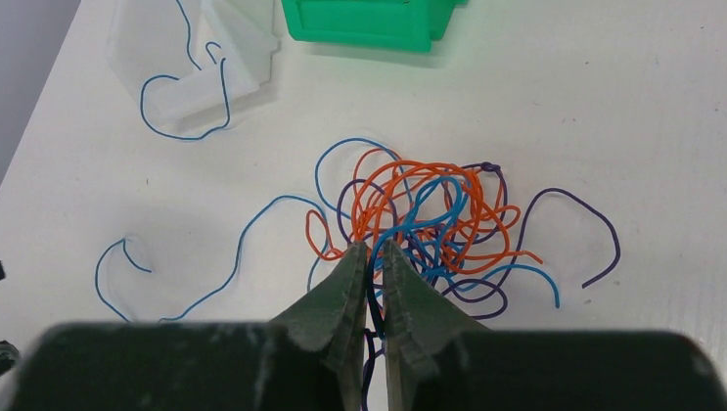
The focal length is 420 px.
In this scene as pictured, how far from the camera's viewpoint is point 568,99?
0.790 ft

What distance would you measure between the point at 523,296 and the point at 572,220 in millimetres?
49

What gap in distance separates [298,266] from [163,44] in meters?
0.25

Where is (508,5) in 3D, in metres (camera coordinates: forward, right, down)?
(0.275, 0.097, -0.134)

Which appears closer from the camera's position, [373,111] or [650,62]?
[650,62]

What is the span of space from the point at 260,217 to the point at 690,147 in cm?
27.6

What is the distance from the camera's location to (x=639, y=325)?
19.8 cm

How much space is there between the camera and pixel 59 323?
41.6cm

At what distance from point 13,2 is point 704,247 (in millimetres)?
793

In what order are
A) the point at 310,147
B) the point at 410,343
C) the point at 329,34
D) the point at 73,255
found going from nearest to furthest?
the point at 410,343 → the point at 329,34 → the point at 310,147 → the point at 73,255

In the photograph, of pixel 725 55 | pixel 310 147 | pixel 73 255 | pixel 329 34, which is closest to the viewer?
pixel 725 55

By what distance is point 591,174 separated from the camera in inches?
8.84

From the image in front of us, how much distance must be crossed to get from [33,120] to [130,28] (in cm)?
30.8

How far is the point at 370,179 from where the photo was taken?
28.4cm

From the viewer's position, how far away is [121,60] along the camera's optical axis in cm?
34.9

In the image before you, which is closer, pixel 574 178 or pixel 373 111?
pixel 574 178

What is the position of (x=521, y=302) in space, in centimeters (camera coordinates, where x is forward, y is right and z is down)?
(22.5, 8.5, 5.3)

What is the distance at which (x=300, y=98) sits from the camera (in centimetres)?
34.2

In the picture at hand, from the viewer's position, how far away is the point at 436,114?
0.28 m

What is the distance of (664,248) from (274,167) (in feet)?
0.86

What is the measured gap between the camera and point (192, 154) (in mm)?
387

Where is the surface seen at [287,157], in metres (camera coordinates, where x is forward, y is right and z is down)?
(0.332, -0.059, -0.038)

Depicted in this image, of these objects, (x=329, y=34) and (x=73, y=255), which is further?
(x=73, y=255)
